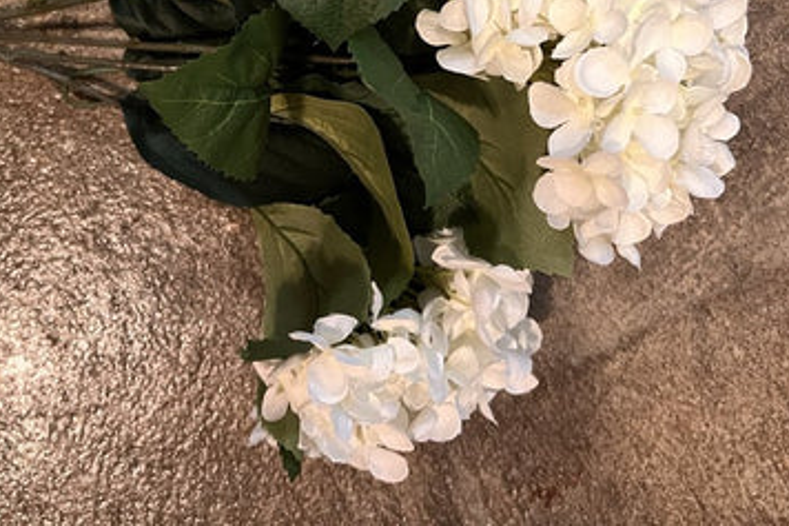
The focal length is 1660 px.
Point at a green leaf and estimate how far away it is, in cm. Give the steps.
Pixel: (273, 178)
Opposite edges: (131, 138), (355, 183)
Apparent size = √((355 − 131)² + (183 − 138)²) = 228 px
True size ≈ 9.9 cm
Distance from the camera = focal length × true size ÷ apparent size = 1660 × 9.9 ÷ 228 = 72.1 cm
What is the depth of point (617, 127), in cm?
59.5
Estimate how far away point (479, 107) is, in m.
0.663
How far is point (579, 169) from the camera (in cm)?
61.1
